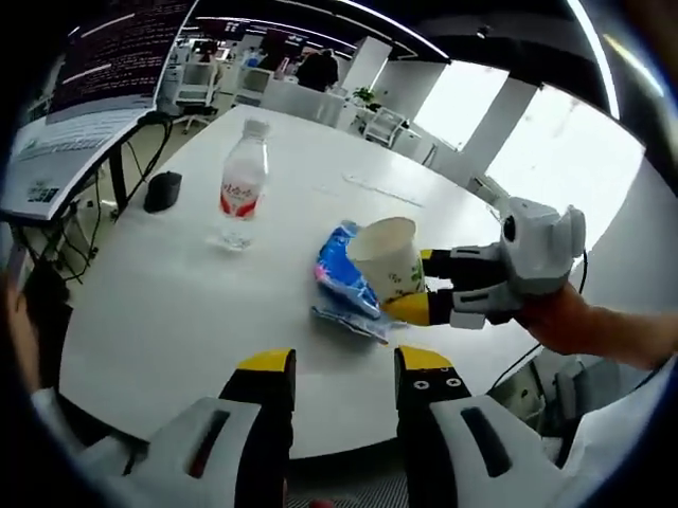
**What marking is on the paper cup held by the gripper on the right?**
The cup has a green leafy print near its lower part.

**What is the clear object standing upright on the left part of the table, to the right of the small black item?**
A plastic bottle

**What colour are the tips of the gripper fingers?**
Yellow

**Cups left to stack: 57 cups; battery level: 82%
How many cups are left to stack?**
There are 57 cups left to stack.

**Of the blue packet at pixel (344, 270) and the spot at pixel (159, 318), which is a longer way from the camera?**
The blue packet.

**Which has the lower depth value, the surface at (494, 386) or the surface at (483, 256)?**
The surface at (483, 256).

